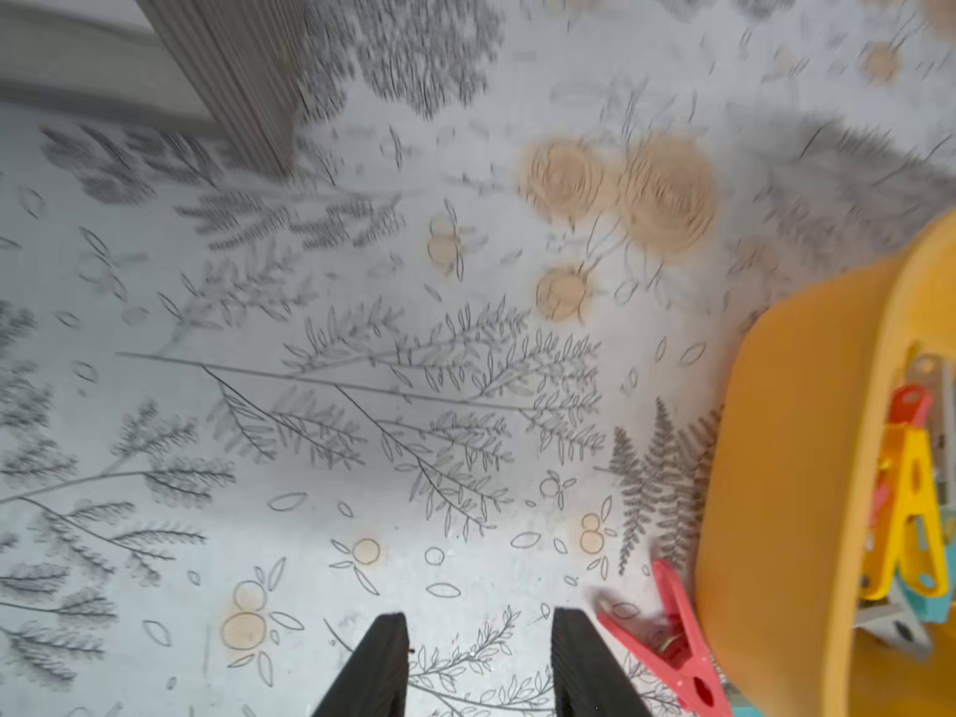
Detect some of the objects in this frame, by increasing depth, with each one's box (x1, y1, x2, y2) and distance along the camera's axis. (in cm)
yellow clothespin: [860, 424, 949, 600]; 15.2 cm
gray clothespin: [854, 581, 932, 661]; 15.5 cm
red clothespin: [870, 385, 932, 527]; 16.3 cm

